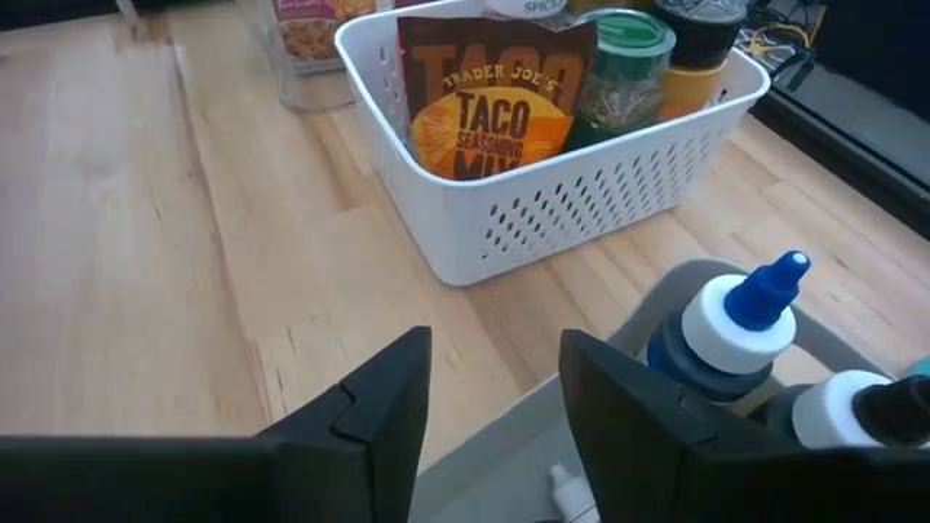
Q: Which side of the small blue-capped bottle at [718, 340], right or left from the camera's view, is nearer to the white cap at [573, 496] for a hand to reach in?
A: left
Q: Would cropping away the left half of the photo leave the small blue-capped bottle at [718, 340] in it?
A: yes
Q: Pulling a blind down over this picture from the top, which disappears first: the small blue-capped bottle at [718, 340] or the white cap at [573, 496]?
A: the small blue-capped bottle
